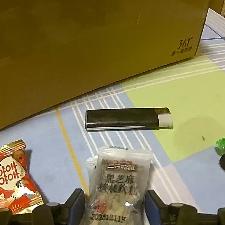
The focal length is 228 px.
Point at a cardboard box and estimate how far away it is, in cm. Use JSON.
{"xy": [49, 47], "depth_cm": 16.9}
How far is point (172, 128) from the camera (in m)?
0.21
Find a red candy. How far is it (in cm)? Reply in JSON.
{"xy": [12, 180], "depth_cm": 15.9}
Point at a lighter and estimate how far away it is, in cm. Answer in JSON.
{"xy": [128, 119], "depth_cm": 21.0}
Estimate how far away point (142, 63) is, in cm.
24.6
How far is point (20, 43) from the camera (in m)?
0.15
